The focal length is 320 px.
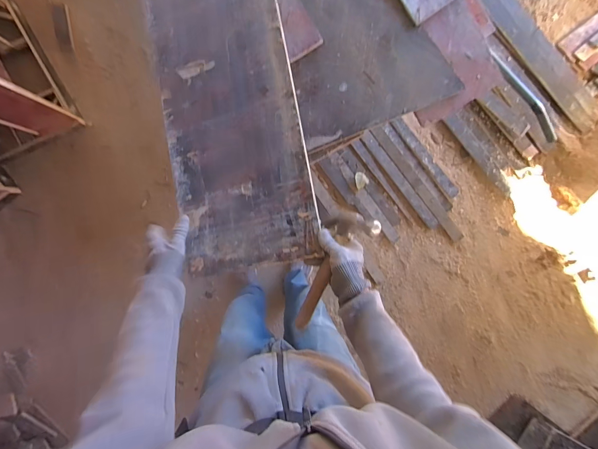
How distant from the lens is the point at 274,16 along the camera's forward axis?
652 millimetres

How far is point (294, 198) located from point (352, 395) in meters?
0.369

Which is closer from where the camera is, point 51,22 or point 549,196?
point 51,22

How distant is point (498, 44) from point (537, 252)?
991 millimetres

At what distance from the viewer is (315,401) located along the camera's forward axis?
0.481 metres

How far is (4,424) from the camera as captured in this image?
1.361 meters

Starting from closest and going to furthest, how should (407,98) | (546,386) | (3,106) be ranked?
(407,98), (3,106), (546,386)

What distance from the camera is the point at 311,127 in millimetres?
953

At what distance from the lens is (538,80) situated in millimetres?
1486

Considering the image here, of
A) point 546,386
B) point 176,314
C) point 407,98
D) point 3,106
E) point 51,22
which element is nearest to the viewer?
point 176,314

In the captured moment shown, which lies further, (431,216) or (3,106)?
(431,216)

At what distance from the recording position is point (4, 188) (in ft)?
4.331

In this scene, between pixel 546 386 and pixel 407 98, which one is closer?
pixel 407 98

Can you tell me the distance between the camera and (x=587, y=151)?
1.478m

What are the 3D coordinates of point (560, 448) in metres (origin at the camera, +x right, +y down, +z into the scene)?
(1.145, 0.981, 1.378)

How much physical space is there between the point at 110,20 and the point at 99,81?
0.862 feet

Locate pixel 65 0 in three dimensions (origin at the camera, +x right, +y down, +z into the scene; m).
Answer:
(-1.008, -0.970, 1.374)

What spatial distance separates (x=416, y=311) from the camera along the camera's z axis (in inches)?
59.08

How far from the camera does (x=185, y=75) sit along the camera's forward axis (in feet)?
2.264

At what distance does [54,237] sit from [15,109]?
22.13 inches

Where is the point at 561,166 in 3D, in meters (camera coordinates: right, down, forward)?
(1.270, -0.279, 1.519)

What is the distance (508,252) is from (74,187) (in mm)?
2032

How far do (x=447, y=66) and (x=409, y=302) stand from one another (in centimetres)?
101.2
